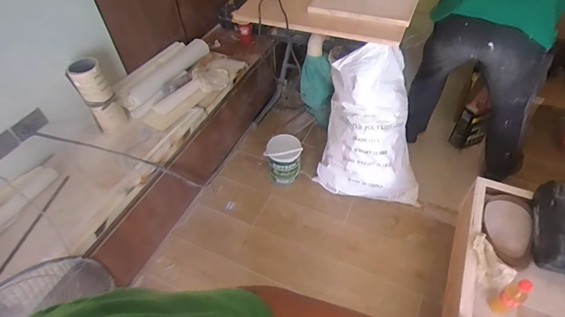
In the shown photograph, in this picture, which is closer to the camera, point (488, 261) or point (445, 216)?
point (488, 261)

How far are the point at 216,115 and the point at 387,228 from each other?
98.5cm

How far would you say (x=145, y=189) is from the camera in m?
1.368

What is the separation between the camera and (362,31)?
47.02 inches

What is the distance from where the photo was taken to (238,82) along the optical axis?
1.782 metres

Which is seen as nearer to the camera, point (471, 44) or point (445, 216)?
point (471, 44)

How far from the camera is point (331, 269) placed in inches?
60.68

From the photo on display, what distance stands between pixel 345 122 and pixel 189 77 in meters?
0.762

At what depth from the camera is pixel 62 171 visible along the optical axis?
1.397 metres

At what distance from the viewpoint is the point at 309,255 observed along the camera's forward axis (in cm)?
158.0

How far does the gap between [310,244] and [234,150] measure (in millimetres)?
746

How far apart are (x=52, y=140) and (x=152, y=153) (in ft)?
1.174

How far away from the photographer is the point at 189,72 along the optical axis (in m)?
1.640

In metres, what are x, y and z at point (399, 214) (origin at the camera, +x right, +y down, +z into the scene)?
(0.550, 0.265, 1.624)

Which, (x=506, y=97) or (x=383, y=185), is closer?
(x=506, y=97)

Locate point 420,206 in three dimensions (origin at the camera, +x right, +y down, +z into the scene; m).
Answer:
(0.662, 0.228, 1.646)

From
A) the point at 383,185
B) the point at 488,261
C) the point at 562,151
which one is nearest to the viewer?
the point at 488,261

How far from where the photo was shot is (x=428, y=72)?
4.780 feet

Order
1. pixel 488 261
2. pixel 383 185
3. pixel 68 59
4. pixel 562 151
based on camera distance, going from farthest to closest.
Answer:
pixel 562 151
pixel 383 185
pixel 68 59
pixel 488 261

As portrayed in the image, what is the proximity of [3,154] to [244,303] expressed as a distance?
1358mm

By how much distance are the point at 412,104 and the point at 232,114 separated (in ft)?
3.004

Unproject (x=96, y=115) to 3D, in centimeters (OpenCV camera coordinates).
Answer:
(-78.6, -18.1, 146.3)

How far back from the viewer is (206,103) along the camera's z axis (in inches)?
64.24
